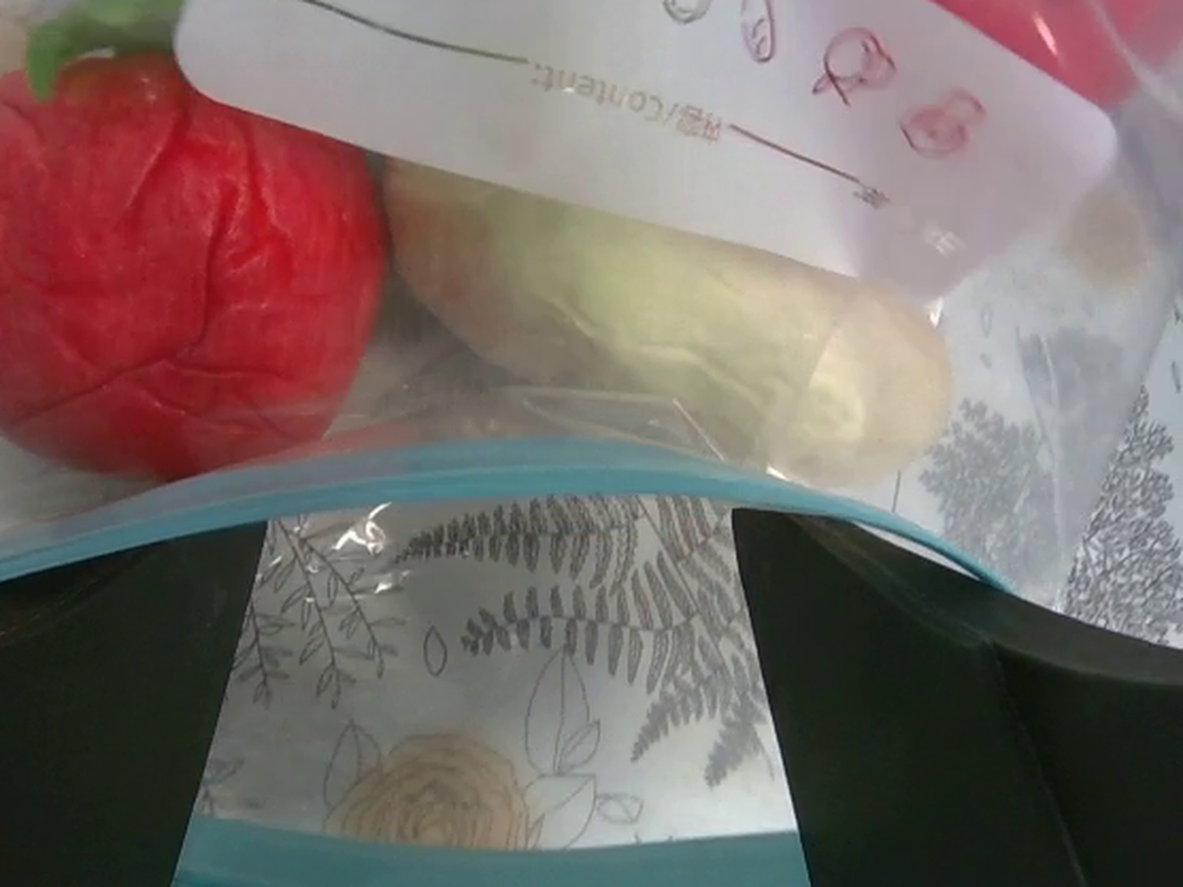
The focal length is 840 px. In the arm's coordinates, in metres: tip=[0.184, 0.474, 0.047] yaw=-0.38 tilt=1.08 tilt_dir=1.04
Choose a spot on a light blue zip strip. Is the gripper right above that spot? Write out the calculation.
Light blue zip strip: at (207, 503)
Where the gripper would land: (466, 500)
Gap right in the image ≈ -0.047 m
Gap up in the image ≈ -0.003 m
Image right, in the arm's axes = (cos(yaw), sin(yaw)) = (cos(-0.38), sin(-0.38)) = (0.929, -0.371)
Image up, in the arm's axes = (-sin(yaw), cos(yaw)) = (0.371, 0.929)
Move = gap right × image right + gap up × image up = -0.047 × (0.929, -0.371) + (-0.003) × (0.371, 0.929) = (-0.045, 0.015) m
Target = tip + move = (0.184, 0.474) + (-0.045, 0.015) = (0.139, 0.489) m
Distance to move = √((-0.045)² + 0.015²) = 0.047 m
Lined up (within 0.02 m)? 0.047 ≥ 0.02, so no
